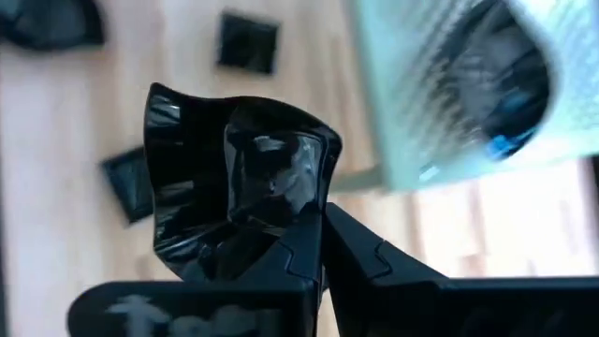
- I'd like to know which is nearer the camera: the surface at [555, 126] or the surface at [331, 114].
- The surface at [555, 126]
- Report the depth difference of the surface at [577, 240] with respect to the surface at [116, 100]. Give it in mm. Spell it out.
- One hundred forty-six millimetres
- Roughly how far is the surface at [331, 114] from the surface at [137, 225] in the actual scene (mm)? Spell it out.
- Two hundred twenty-seven millimetres
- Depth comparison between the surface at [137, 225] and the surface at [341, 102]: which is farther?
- The surface at [341, 102]
